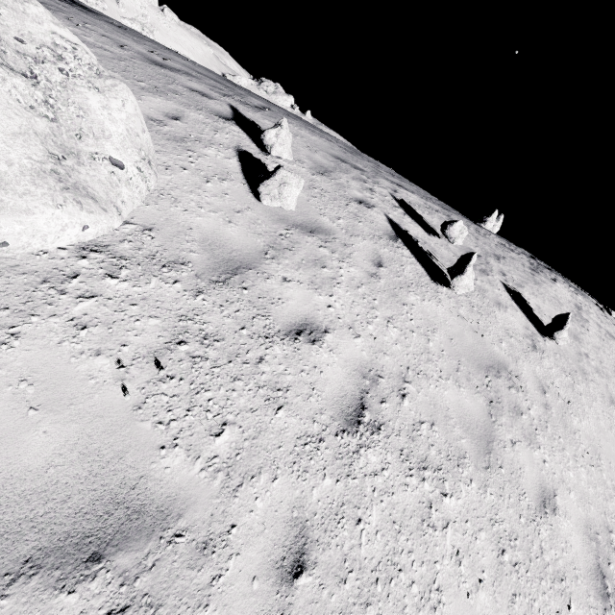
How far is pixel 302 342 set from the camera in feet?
11.7

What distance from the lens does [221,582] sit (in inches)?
81.4

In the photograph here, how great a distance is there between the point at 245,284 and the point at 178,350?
1147mm

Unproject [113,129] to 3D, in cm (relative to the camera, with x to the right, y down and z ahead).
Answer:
(-217, -199, 344)

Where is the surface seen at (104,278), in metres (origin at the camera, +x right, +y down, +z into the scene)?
(-1.87, -0.27, 2.82)

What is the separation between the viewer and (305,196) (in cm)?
557

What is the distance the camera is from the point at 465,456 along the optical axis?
3.90 m

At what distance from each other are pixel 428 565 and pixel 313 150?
7795 mm

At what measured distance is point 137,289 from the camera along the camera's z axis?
2.92 meters

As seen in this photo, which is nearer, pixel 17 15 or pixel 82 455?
pixel 82 455

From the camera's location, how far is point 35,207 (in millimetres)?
2490

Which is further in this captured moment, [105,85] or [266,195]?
[266,195]

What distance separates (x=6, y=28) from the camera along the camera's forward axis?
2992mm

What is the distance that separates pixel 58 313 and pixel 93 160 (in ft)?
5.85

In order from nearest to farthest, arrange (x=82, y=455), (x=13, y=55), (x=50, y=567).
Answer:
(x=50, y=567) < (x=82, y=455) < (x=13, y=55)

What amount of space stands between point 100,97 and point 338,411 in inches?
171

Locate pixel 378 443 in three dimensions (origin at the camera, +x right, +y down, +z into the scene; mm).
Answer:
(766, 1474, 3334)

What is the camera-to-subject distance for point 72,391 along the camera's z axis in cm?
224

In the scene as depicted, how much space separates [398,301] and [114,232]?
4.04 m

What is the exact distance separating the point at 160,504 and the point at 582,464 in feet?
21.8

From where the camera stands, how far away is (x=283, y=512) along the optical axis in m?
2.49

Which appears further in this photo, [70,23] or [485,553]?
[70,23]

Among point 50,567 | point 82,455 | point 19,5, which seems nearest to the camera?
point 50,567
